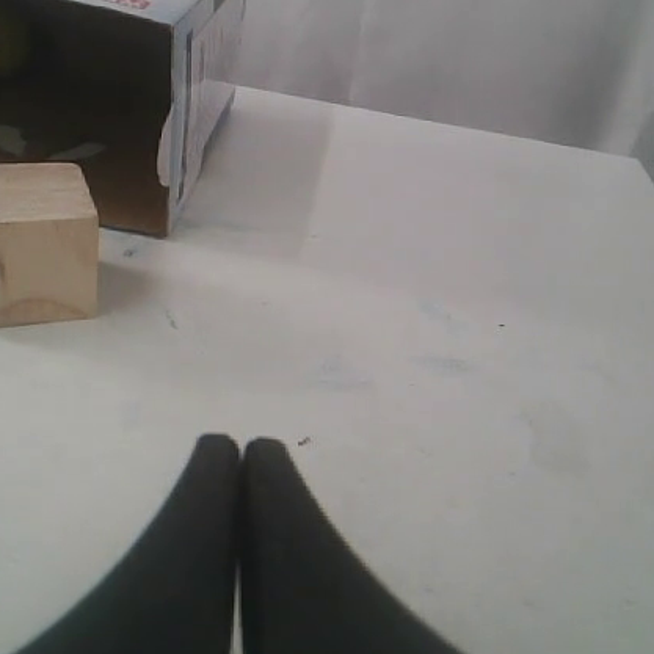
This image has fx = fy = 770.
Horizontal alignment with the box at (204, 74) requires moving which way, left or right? Left
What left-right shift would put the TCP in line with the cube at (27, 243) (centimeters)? 10 cm left
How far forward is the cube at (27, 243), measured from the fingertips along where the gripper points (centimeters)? 25 cm
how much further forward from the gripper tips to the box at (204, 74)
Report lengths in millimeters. 413 mm
